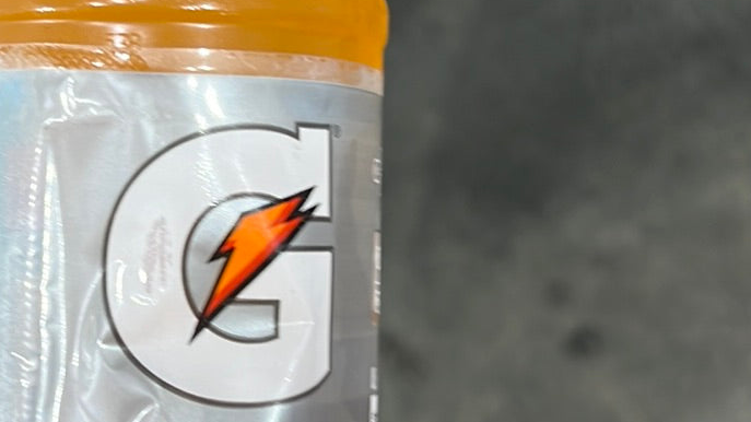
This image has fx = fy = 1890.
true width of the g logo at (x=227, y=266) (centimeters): 3
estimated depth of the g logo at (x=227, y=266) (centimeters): 28
